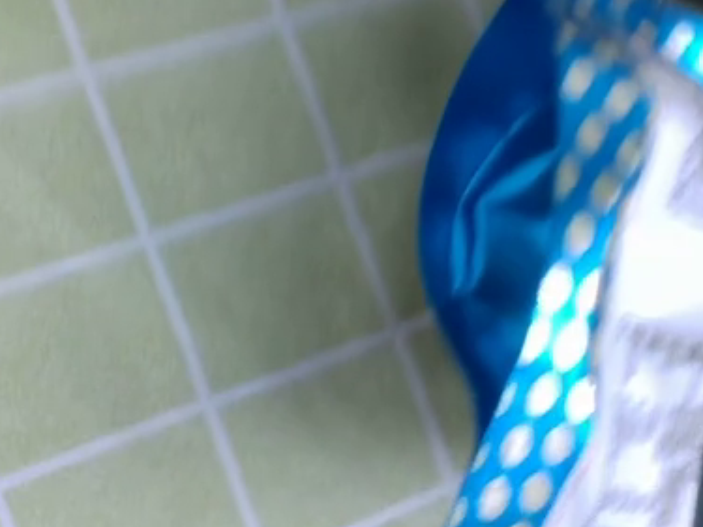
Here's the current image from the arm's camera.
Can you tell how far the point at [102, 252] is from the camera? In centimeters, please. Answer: 25.7
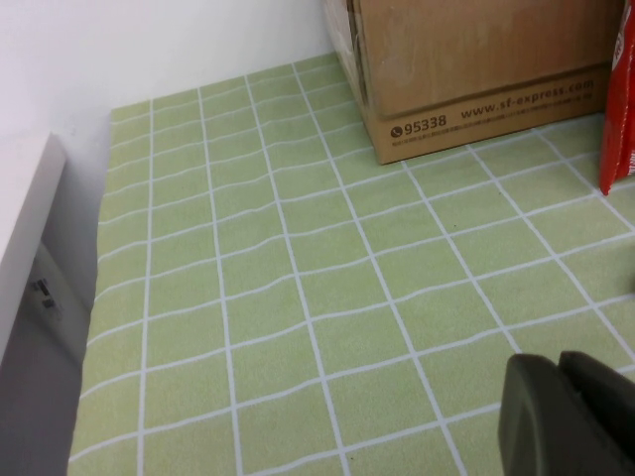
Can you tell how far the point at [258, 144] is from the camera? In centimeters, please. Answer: 51.6
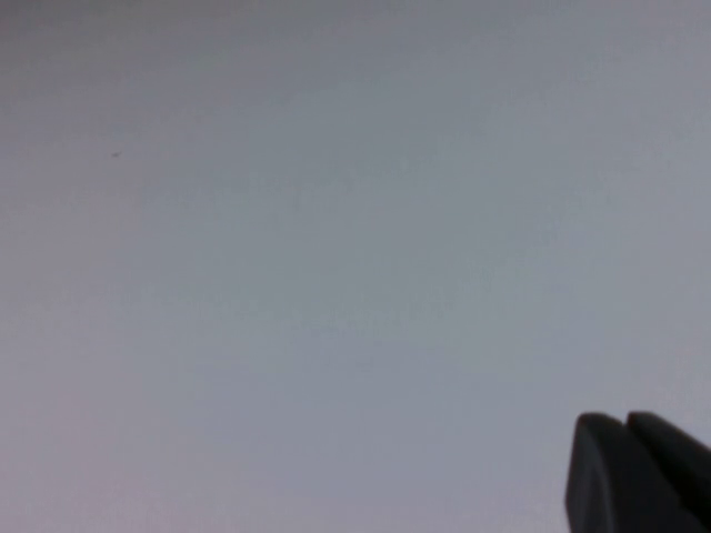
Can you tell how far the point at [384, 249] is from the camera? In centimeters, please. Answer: 75.5
